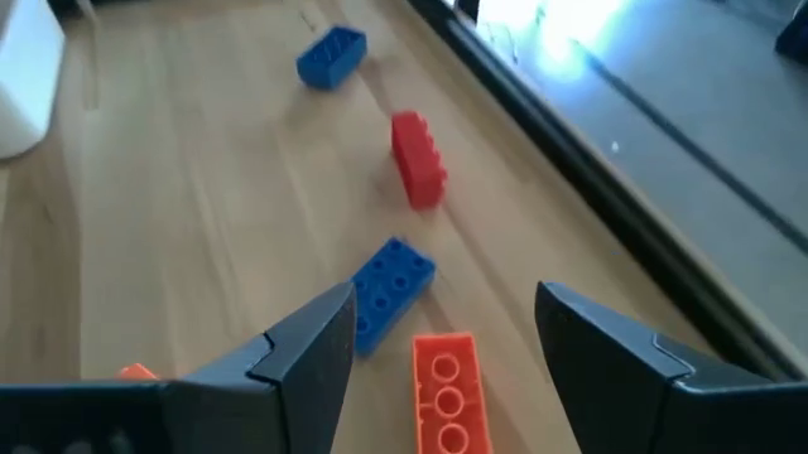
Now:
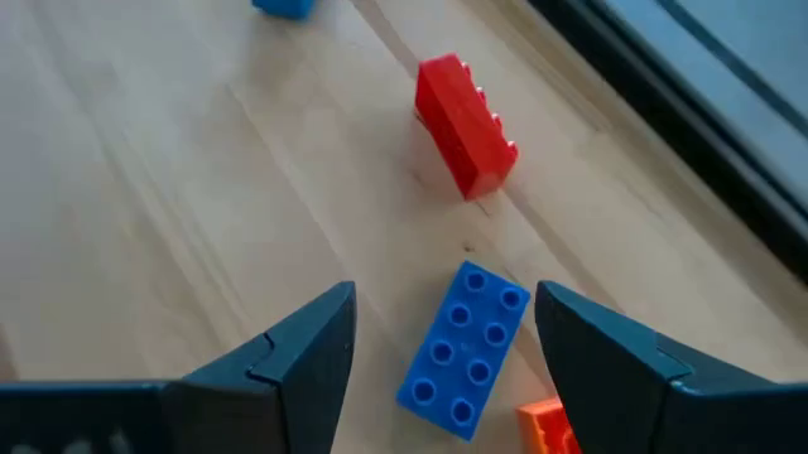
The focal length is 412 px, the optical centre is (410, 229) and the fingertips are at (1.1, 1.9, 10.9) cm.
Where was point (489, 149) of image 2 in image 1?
[427, 172]
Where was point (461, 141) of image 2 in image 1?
[407, 165]
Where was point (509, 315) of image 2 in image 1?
[414, 272]
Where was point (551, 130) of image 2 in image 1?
[489, 178]
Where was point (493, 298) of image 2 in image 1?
[404, 259]
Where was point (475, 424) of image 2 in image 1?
[372, 336]
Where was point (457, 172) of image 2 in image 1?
[407, 188]
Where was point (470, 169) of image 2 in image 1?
[410, 183]
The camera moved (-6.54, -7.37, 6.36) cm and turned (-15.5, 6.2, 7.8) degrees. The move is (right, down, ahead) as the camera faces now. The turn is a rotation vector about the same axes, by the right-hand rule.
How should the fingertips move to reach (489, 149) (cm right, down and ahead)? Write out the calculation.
Match in image 1: (427, 172)
Lens distortion: small
With the camera's turn undone = (427, 172) rotated by (15.5, -6.2, -7.8) degrees = (365, 52)
Parallax in x = 365 - 489 = -124 px
Pixels from centre = 365 - 410 = -45 px
Depth = (focal length * move right - pixels from centre * move ahead) / parallax = (412 * (-6.54) - (-45) * 6.36) / (-124) = (-2694.48 - (-286.2)) / (-124) = -2408.28 / (-124) = 19.4 cm
Right of the camera = (x - centre x) * depth / focal length = (489 - 410) * 19.4 / 412 = 3.7 cm
Down from the camera = (y - centre y) * depth / focal length = (149 - 229) * 19.4 / 412 = -3.8 cm
Offset = (right, down, depth) - fingertips = (3.7, -3.8, 19.4) - (1.1, 1.9, 10.9) = (2.6, -5.7, 8.5) cm
If I closed now, would that point be between the fingertips? no
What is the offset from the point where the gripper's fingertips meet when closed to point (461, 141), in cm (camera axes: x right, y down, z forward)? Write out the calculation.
Match in image 1: (407, 165)
Lens distortion: small
With the camera's turn undone = (407, 165) rotated by (15.5, -6.2, -7.8) degrees = (342, 46)
Parallax in x = 342 - 461 = -119 px
Pixels from centre = 342 - 410 = -68 px
Depth = (focal length * move right - pixels from centre * move ahead) / parallax = (412 * (-6.54) - (-68) * 6.36) / (-119) = (-2694.48 - (-432.48)) / (-119) = -2262 / (-119) = 19.0 cm
Right of the camera = (x - centre x) * depth / focal length = (461 - 410) * 19.0 / 412 = 2.4 cm
Down from the camera = (y - centre y) * depth / focal length = (141 - 229) * 19.0 / 412 = -4.1 cm
Offset = (right, down, depth) - fingertips = (2.4, -4.1, 19.0) - (1.1, 1.9, 10.9) = (1.3, -6.0, 8.1) cm
If I closed now, would that point be between the fingertips? no
